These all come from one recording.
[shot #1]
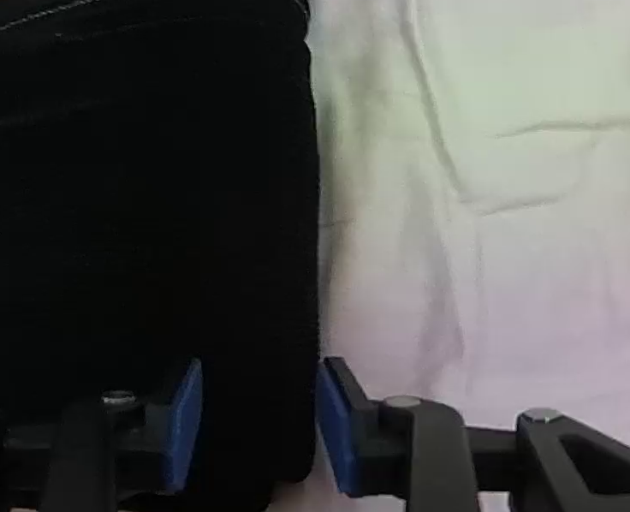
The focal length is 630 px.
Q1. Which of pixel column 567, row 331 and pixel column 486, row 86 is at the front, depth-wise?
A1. pixel column 567, row 331

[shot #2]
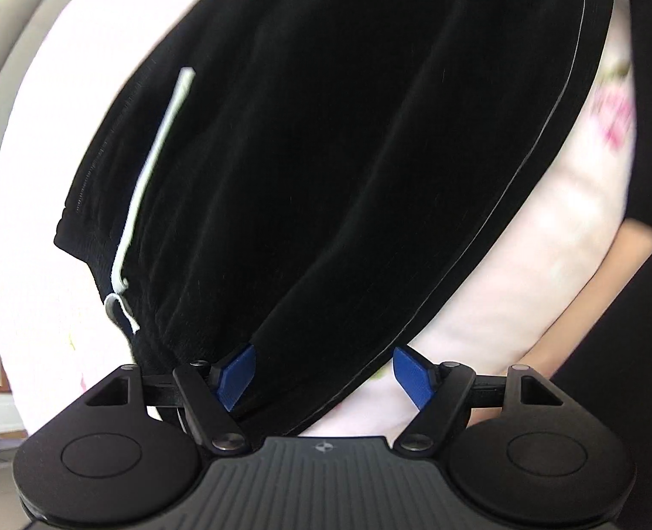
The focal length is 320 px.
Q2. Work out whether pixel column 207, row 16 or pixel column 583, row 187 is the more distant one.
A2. pixel column 207, row 16

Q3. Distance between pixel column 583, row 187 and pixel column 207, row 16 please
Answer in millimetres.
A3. 357

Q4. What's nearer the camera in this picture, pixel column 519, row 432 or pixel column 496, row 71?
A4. pixel column 519, row 432

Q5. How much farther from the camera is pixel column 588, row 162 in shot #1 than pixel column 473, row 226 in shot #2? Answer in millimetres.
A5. 56

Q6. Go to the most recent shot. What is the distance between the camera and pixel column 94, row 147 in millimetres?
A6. 282

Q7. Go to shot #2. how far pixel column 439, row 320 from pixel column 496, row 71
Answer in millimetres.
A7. 146

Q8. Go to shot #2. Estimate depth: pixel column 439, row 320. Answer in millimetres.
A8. 164

